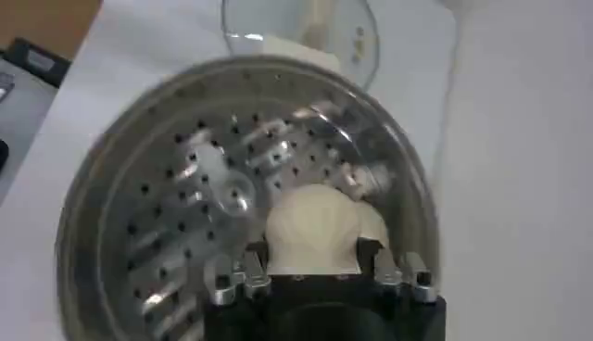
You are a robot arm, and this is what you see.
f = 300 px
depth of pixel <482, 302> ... 40.1 cm
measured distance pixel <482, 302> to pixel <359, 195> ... 25.9 cm
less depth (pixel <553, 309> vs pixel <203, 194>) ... Pixel <203, 194>
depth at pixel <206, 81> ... 24.0 cm
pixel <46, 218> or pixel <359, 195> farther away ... Pixel <46, 218>
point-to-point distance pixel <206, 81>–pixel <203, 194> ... 9.4 cm
